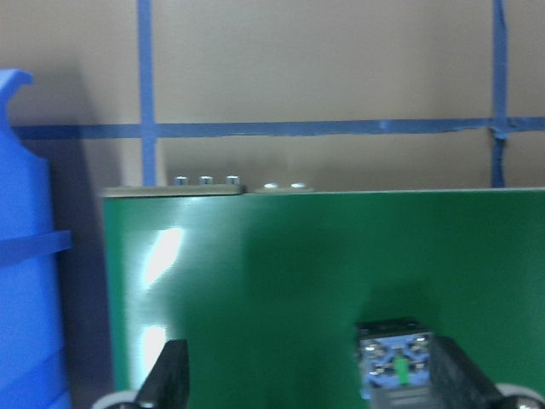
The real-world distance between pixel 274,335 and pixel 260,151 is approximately 12.6 cm.
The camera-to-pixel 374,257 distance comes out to 20.5 cm.
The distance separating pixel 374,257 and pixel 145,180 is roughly 16.8 cm.
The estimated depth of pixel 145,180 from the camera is 28.0 cm.
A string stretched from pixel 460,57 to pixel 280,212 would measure 17.2 cm.
